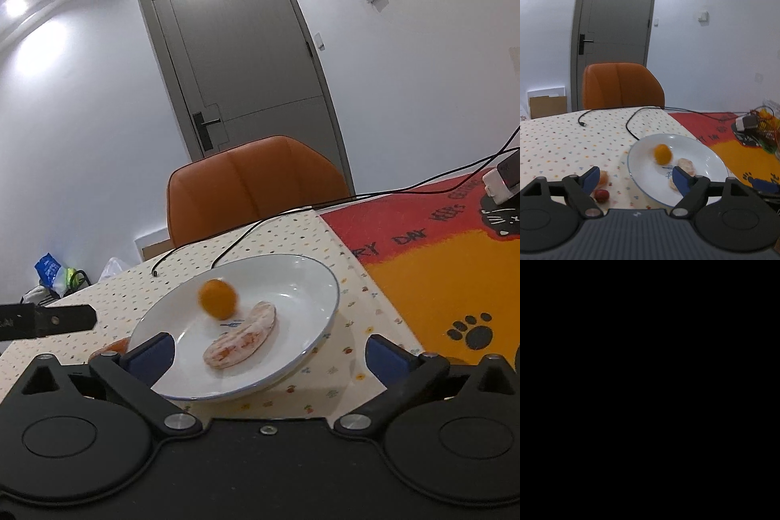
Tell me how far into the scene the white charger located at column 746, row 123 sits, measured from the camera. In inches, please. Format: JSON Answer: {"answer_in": 21.4}
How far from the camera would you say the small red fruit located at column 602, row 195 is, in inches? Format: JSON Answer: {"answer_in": 8.3}
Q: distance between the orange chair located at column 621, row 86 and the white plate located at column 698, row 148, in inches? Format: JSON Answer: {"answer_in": 20.4}
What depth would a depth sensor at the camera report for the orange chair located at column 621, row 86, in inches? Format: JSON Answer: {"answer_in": 28.1}
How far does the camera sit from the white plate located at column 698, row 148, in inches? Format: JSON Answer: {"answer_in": 13.8}
